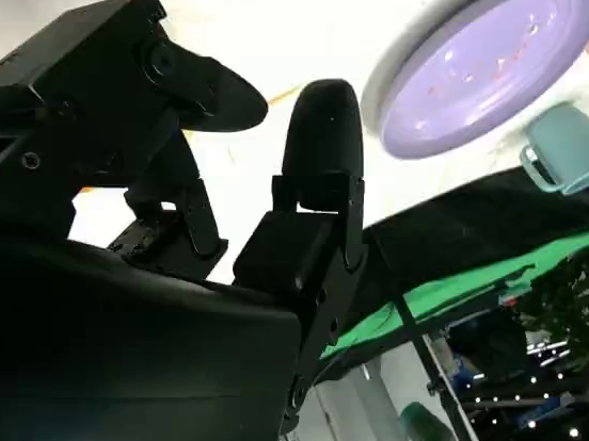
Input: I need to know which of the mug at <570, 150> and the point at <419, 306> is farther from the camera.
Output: The point at <419, 306> is more distant.
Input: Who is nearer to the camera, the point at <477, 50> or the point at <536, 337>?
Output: The point at <477, 50> is closer.
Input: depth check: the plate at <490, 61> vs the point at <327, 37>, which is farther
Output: I'd go with the plate at <490, 61>.
